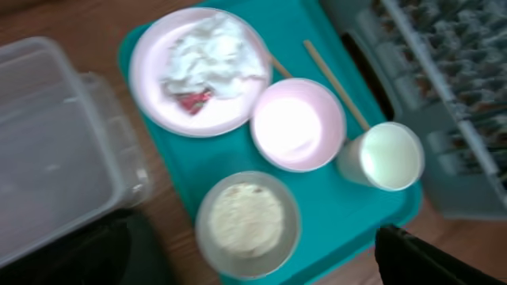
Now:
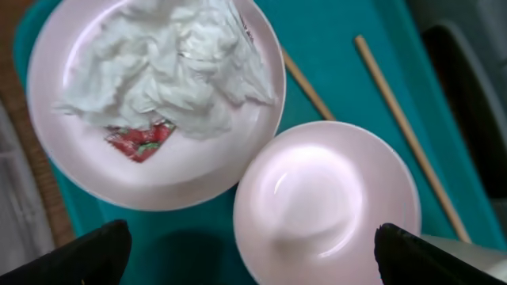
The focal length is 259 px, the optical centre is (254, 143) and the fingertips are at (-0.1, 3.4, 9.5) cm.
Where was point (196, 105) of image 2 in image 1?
[226, 78]
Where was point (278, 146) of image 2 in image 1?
[268, 95]
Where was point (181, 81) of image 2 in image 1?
[218, 65]
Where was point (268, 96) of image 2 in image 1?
[262, 74]
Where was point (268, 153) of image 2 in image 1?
[264, 100]
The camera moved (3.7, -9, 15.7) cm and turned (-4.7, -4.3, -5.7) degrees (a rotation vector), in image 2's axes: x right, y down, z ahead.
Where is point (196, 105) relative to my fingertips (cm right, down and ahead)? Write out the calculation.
In image 1: (226, 78)
Lens distortion: small
Without the rotation = (226, 78) rotated by (4.7, 4.3, 5.7) degrees = (253, 54)
Shift in x = 253 - 196 = 57 px
Pixels from centre = 253 - 254 = -1 px
Depth = (focal length * move right - pixels from centre * move ahead) / shift = (259 * 3.7 - (-1) * 15.7) / 57 = (958.3 - (-15.7)) / 57 = 974 / 57 = 17.1 cm
Right of the camera = (x - centre x) * depth / focal length = (196 - 254) * 17.1 / 259 = -3.8 cm
Down from the camera = (y - centre y) * depth / focal length = (105 - 143) * 17.1 / 259 = -2.5 cm
Offset = (right, down, depth) - fingertips = (-3.8, -2.5, 17.1) - (-0.1, 3.4, 9.5) = (-3.7, -5.9, 7.6) cm
Between the fingers? no
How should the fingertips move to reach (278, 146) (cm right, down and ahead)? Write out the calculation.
In image 1: (268, 95)
Lens distortion: small
Without the rotation = (268, 95) rotated by (4.7, 4.3, 5.7) degrees = (294, 75)
Shift in y = 75 - 146 = -71 px
Pixels from centre = 75 - 143 = -68 px
Depth = (focal length * move down - pixels from centre * move ahead) / shift = (259 * (-9) - (-68) * 15.7) / (-71) = (-2331 - (-1067.6)) / (-71) = -1263.4 / (-71) = 17.8 cm
Right of the camera = (x - centre x) * depth / focal length = (278 - 254) * 17.8 / 259 = 1.6 cm
Down from the camera = (y - centre y) * depth / focal length = (146 - 143) * 17.8 / 259 = 0.2 cm
Offset = (right, down, depth) - fingertips = (1.6, 0.2, 17.8) - (-0.1, 3.4, 9.5) = (1.7, -3.2, 8.3) cm
Between the fingers? no
